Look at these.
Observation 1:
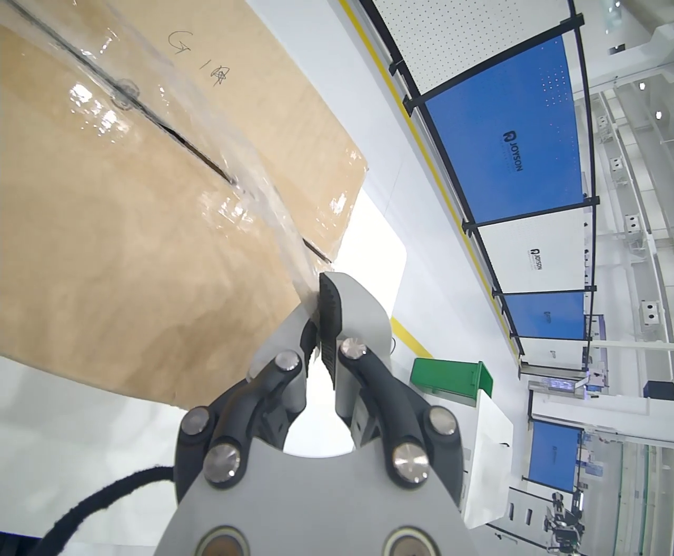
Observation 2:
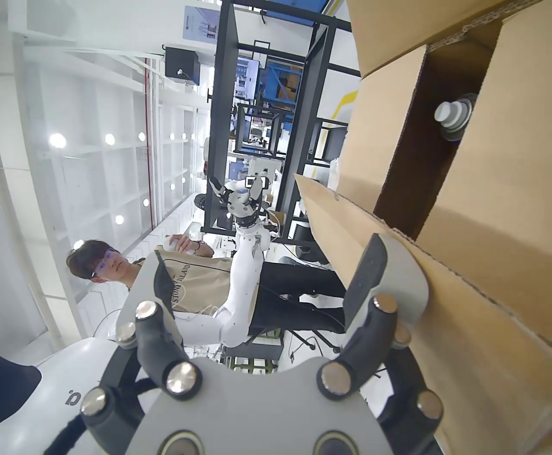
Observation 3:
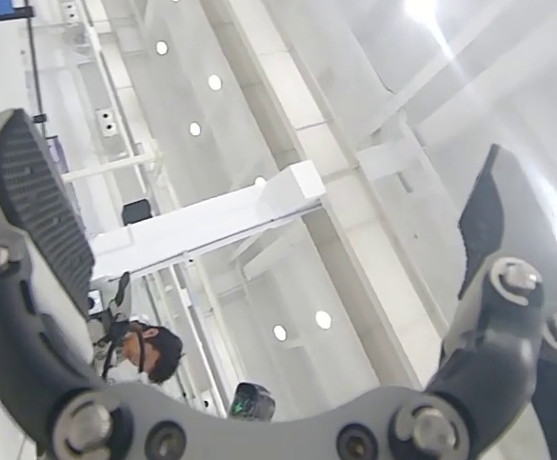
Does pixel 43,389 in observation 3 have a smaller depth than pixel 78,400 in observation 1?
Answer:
yes
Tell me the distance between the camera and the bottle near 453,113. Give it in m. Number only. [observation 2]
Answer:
0.16
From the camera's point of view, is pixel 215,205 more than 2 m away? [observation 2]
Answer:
no
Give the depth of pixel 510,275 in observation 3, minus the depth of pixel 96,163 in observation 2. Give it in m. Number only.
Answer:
-3.51
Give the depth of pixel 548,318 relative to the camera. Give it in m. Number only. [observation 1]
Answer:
3.49
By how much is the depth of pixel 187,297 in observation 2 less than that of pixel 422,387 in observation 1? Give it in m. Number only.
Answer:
0.73
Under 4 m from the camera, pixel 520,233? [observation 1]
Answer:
yes
